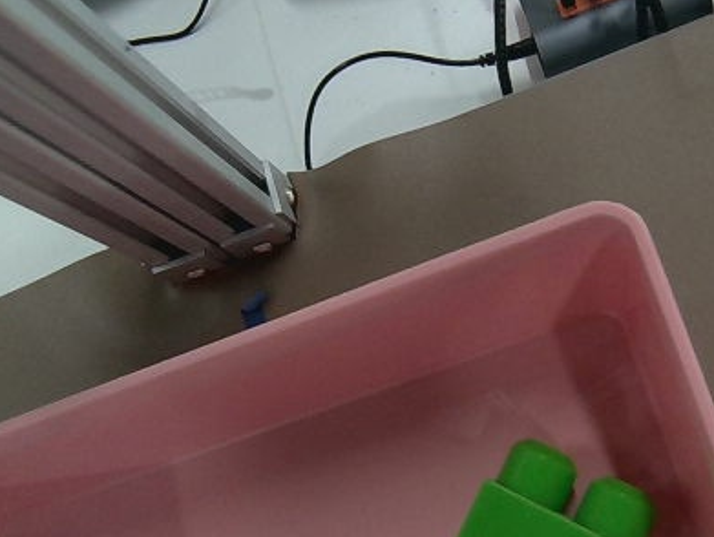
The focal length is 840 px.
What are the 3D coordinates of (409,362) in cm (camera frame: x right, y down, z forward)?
(2.1, 3.8, 33.5)

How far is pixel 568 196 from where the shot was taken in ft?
1.17

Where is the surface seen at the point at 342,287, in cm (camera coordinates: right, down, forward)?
(-0.6, 0.9, 37.7)

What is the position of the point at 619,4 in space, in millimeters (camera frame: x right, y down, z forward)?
(141, -141, 450)

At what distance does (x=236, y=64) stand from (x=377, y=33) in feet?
0.31

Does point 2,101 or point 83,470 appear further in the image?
point 83,470

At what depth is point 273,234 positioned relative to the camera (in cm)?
37.5

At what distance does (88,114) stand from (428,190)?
0.15m

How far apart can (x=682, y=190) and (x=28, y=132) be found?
0.24 metres

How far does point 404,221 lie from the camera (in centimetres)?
37.6

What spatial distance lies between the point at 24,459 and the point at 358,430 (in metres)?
0.13

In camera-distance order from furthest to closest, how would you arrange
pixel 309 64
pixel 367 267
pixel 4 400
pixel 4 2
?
pixel 309 64 > pixel 4 400 > pixel 367 267 > pixel 4 2

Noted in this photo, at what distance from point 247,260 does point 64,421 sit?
0.400 feet

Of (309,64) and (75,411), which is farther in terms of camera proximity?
(309,64)

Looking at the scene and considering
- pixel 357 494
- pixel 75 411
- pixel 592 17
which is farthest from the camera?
pixel 592 17

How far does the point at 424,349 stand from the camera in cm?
32.5

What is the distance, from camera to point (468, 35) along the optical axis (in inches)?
20.09

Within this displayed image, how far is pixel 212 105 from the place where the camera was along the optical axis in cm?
56.0

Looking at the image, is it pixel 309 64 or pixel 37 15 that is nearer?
pixel 37 15

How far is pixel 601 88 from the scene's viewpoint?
1.191 feet

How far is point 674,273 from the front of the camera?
0.33 metres

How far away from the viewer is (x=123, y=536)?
38.1 centimetres

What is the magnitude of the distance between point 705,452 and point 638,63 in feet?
0.62
